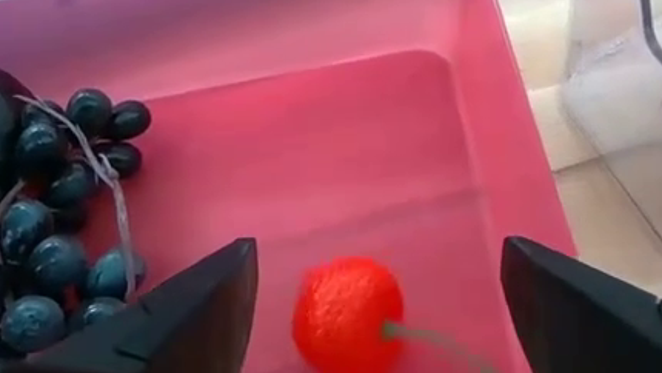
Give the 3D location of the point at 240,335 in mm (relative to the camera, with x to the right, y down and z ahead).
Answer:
(-17, 28, 94)

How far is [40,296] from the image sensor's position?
16.6 centimetres

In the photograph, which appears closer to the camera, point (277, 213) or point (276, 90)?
point (277, 213)

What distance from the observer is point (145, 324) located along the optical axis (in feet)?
0.220

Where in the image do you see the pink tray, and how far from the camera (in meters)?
(300,11), 0.218 meters

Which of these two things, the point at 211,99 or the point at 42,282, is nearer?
the point at 42,282

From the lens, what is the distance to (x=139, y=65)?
0.238 meters

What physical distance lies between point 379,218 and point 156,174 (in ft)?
0.343

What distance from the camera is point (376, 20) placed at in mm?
225

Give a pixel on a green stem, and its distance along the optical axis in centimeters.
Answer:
(437, 339), 17.6 centimeters

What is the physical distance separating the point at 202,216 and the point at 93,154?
5.2 centimetres

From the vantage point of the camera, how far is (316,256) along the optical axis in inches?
7.82

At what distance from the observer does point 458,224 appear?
193 mm

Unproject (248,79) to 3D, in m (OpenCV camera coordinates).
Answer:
(-0.040, -0.053, 0.244)

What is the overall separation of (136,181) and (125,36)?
66mm

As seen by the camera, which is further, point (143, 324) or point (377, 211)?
point (377, 211)

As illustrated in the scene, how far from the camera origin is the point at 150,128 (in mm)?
240

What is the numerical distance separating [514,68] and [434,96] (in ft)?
0.269

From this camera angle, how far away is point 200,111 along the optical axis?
24.1 centimetres
